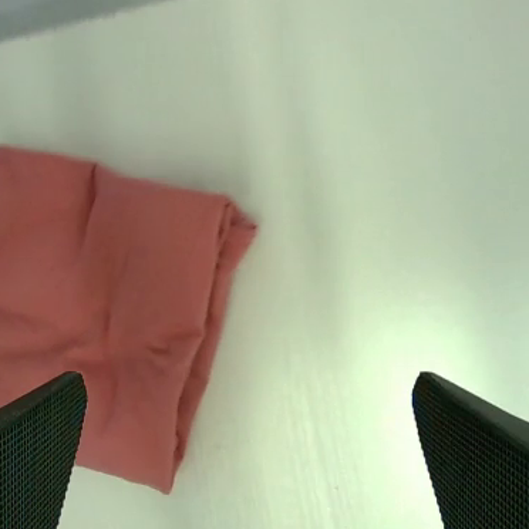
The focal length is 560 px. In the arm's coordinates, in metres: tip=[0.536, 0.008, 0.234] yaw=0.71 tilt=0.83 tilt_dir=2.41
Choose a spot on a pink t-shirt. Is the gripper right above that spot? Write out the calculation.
Pink t-shirt: pixel (74, 314)
Where the gripper would land: (298, 325)
Gap right in the picture ≈ -0.135 m
Gap up in the picture ≈ 0.008 m
Picture right, in the arm's axes = (cos(yaw), sin(yaw)) = (cos(0.71), sin(0.71)) = (0.758, 0.652)
Picture up, in the arm's axes = (-sin(yaw), cos(yaw)) = (-0.652, 0.758)
Move = gap right × picture right + gap up × picture up = -0.135 × (0.758, 0.652) + 0.008 × (-0.652, 0.758) = (-0.108, -0.082) m
New position = tip + move = (0.536, 0.008) + (-0.108, -0.082) = (0.428, -0.074) m
Distance to move = √((-0.108)² + (-0.082)²) = 0.136 m
Lined up (within 0.02 m)? 0.136 ≥ 0.02, so no
